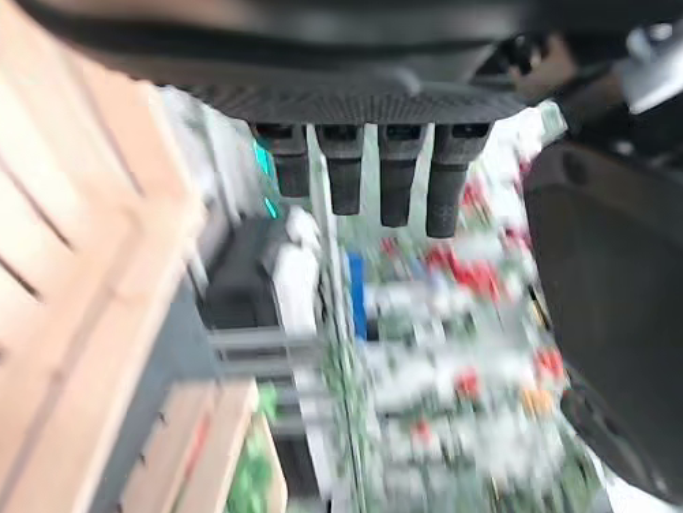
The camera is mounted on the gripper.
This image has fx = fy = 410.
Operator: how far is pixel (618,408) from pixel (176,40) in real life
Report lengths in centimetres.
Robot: 9.6
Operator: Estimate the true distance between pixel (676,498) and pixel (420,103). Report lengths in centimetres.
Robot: 9.2
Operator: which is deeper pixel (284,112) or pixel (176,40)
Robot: pixel (284,112)
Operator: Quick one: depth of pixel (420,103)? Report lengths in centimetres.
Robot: 6.8
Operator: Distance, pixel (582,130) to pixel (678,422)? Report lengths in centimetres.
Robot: 5.2
